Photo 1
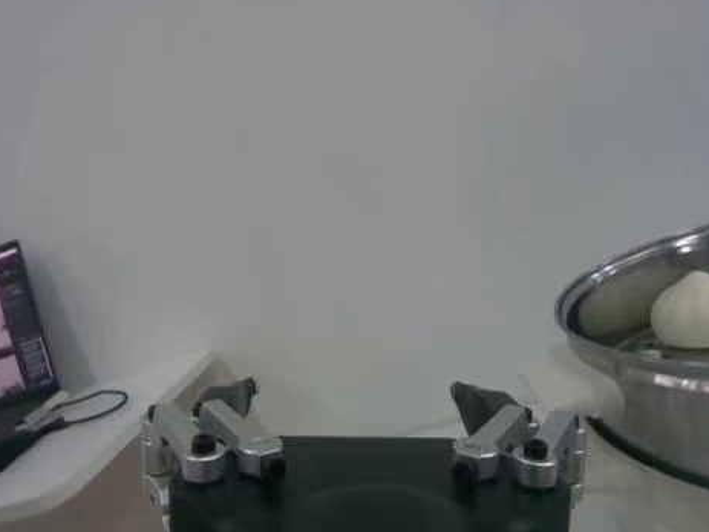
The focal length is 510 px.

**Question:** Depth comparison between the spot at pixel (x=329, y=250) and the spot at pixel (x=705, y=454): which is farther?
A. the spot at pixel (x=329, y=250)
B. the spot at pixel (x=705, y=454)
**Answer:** A. the spot at pixel (x=329, y=250)

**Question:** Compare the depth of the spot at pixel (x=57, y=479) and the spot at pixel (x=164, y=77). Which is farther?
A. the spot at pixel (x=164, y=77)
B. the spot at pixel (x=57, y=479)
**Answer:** A. the spot at pixel (x=164, y=77)

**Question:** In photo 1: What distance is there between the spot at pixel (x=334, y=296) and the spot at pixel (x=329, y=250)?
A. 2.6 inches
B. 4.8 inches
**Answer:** A. 2.6 inches

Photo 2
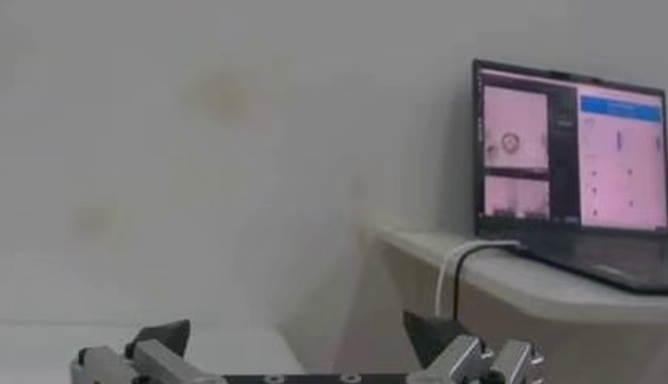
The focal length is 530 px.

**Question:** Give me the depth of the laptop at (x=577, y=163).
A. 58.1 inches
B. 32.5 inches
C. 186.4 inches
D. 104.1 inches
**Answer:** B. 32.5 inches

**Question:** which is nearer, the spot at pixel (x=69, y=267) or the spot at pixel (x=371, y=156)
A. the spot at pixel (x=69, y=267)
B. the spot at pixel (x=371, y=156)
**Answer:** A. the spot at pixel (x=69, y=267)

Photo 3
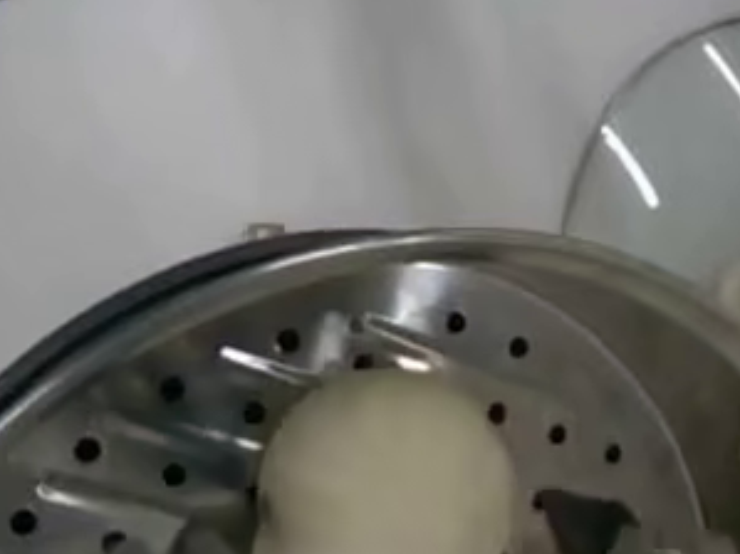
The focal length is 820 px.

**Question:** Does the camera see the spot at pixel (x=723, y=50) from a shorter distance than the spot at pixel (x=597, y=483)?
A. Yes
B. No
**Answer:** B. No

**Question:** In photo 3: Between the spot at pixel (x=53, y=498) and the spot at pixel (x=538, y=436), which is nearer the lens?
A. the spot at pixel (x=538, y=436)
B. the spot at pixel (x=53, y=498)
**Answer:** B. the spot at pixel (x=53, y=498)

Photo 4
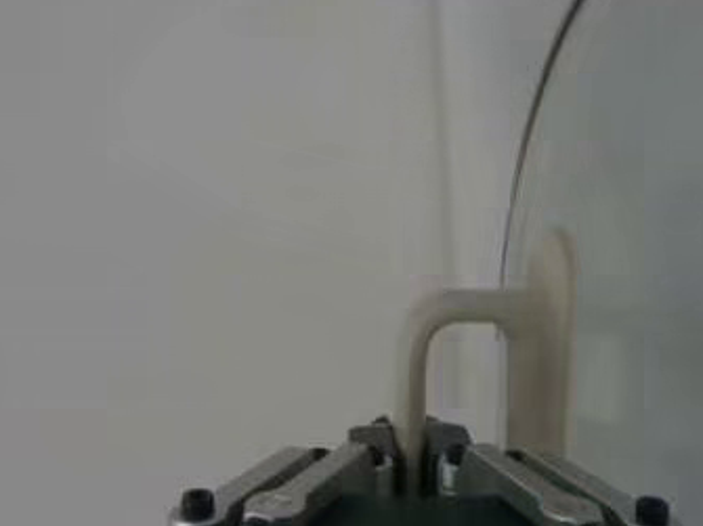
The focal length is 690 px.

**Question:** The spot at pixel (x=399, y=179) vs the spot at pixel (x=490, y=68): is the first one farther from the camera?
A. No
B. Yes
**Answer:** B. Yes

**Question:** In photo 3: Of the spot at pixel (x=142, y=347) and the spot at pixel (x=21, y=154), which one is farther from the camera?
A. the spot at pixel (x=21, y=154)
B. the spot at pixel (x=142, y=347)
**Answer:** A. the spot at pixel (x=21, y=154)

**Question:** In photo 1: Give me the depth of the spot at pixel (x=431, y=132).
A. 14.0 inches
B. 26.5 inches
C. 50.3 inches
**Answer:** B. 26.5 inches

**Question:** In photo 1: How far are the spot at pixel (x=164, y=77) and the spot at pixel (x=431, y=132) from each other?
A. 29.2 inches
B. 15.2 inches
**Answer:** B. 15.2 inches

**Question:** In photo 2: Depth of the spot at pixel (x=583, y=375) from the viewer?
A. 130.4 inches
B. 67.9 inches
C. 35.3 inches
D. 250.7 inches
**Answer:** C. 35.3 inches

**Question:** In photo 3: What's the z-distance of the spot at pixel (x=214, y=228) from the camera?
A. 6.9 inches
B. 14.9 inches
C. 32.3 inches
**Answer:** B. 14.9 inches

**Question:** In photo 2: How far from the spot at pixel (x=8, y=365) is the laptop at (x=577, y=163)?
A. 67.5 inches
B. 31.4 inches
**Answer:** B. 31.4 inches

